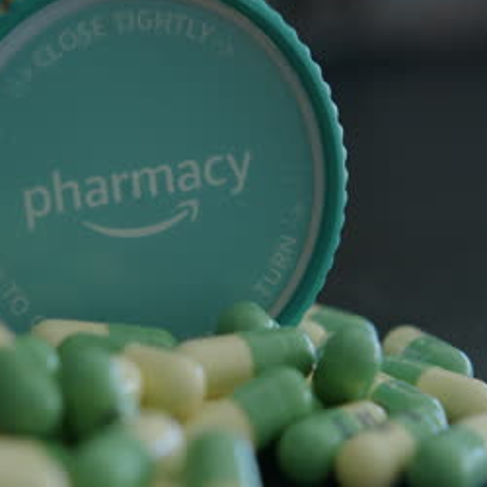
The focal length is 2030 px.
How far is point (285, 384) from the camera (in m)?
0.203
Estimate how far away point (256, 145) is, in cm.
22.7
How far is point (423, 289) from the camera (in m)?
0.270
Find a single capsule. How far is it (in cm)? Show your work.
Position in the image: (104, 330)
Edges: (34, 328), (176, 339)
Span in pixels = √((176 − 34)² + (339 − 328)²) = 142 px
Actual span ≈ 1.5 cm
Depth = focal length × actual span ÷ span in pixels = 2030 × 1.5 ÷ 142 = 21.4 cm
